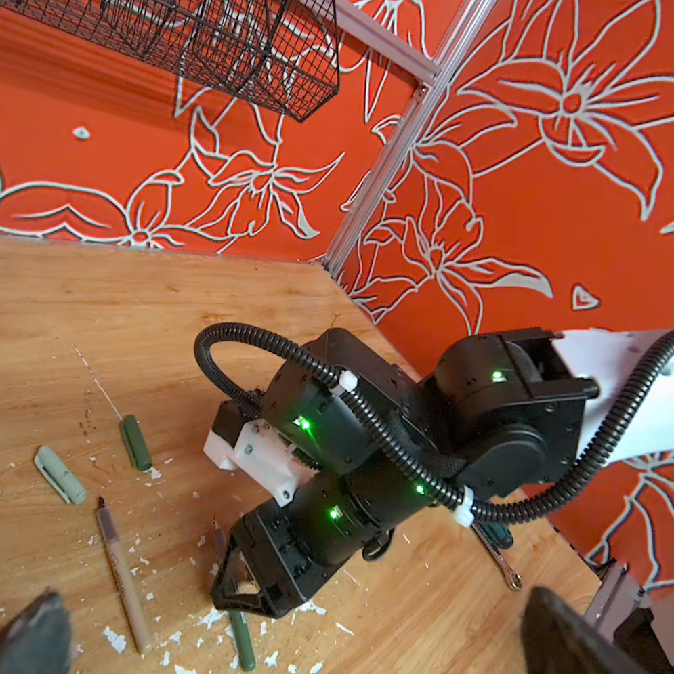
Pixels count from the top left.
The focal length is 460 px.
Scanning the image column by column from right to left, which do you reach first, the green pen at (243, 630) or the tan pen at (103, 512)?
The green pen

Project the centers of the tan pen at (103, 512) and the green pen at (243, 630) onto the image's horizontal axis. Which end of the resulting interval, right or left, comes from the tan pen at (103, 512)?
Left

After applying np.flipud to the image, which would appear lower, the green pen at (243, 630) or the tan pen at (103, 512)?
The tan pen

